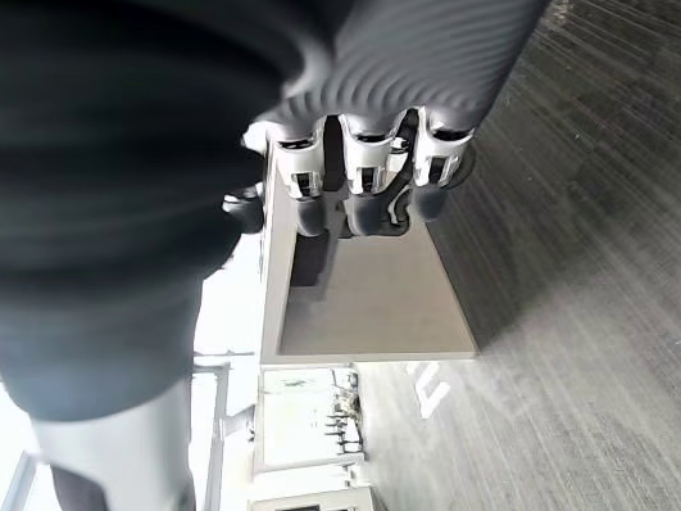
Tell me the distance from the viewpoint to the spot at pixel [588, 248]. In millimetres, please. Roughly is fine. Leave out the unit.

714

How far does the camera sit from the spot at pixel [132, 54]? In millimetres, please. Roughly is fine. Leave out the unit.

50

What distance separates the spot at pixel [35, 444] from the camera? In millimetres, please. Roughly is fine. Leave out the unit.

85

